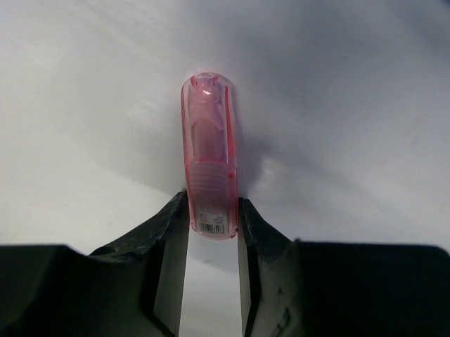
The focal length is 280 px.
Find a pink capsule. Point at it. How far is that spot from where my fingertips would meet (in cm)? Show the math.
Where the fingertips would meet: at (213, 201), depth ≈ 14.9 cm
Pink capsule: at (207, 107), depth ≈ 11.8 cm
Ahead = object depth - fingertip depth = 11.8 - 14.9 = -3.1 cm
Right of the fingertips ≈ -0.2 cm
Down from the fingertips ≈ -4.4 cm
Straight-line distance = √(ahead² + right² + down²) = √((-3.1)² + (-0.2)² + (-4.4)²) = 5.4 cm
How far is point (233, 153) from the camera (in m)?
0.132
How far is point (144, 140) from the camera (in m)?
0.133
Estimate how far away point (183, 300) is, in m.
0.202
